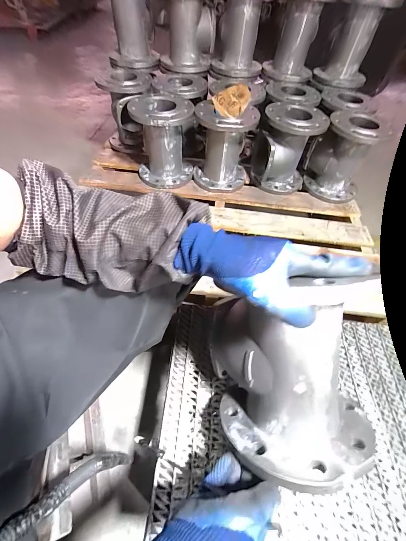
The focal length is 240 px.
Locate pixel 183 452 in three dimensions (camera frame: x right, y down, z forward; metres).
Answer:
(-0.032, 0.309, 0.401)

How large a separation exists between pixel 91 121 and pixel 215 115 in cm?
105.6

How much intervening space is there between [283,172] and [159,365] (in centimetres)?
79.3

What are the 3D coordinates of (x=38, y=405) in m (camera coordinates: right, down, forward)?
(-0.202, 0.166, 0.292)

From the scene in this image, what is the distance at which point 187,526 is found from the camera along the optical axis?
0.226m

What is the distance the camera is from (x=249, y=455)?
0.979 feet

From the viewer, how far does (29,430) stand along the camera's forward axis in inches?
11.07

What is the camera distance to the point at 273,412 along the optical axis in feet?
1.026

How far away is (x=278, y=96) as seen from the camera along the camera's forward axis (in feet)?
2.826

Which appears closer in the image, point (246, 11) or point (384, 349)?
point (384, 349)

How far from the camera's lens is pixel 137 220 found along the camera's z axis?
0.257 meters

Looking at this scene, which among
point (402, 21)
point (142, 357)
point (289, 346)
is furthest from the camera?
point (402, 21)

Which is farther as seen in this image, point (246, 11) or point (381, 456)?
point (246, 11)

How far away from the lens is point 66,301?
0.291m

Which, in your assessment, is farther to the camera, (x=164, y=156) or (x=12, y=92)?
(x=12, y=92)

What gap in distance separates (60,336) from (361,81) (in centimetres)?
131.0

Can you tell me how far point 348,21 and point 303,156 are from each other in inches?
18.19

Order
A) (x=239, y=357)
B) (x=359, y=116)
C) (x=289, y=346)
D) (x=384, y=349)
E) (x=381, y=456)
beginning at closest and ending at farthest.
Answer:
1. (x=289, y=346)
2. (x=239, y=357)
3. (x=381, y=456)
4. (x=384, y=349)
5. (x=359, y=116)

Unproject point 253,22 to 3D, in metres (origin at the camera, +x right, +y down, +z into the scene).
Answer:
(0.182, -0.891, 0.851)

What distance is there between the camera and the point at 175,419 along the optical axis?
0.427 m

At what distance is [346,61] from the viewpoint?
92.2 centimetres

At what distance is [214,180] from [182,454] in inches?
33.54

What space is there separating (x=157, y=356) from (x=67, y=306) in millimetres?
432
